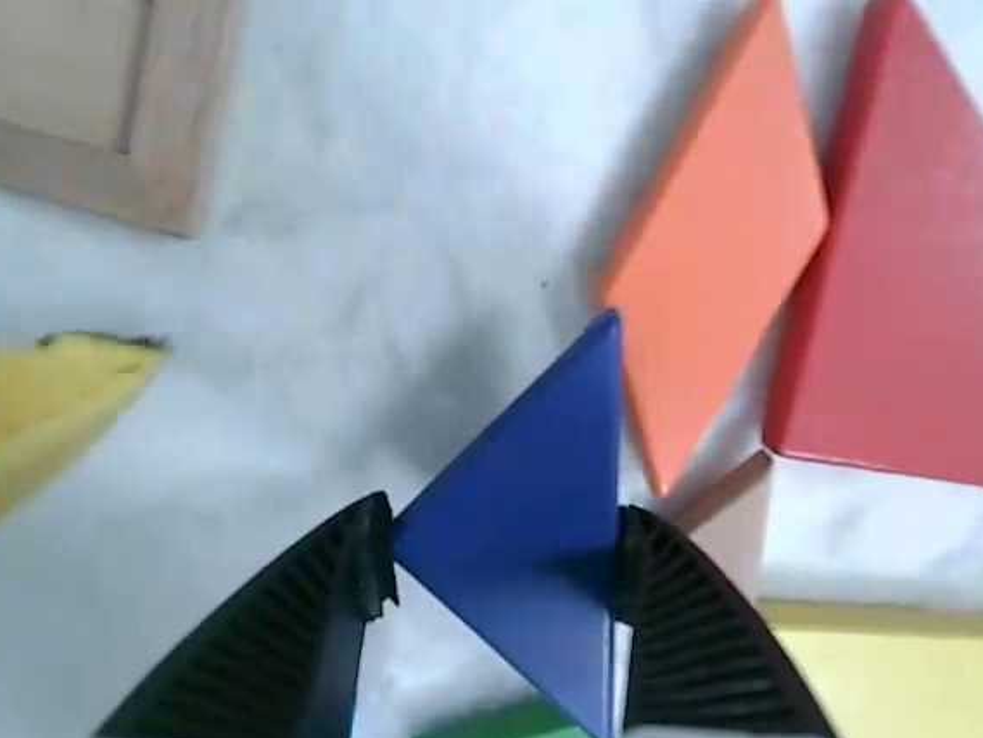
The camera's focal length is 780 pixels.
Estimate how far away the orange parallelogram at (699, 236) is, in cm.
11.8
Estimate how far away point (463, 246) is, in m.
0.116
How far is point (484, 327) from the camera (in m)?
0.119
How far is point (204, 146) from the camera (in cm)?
11.3
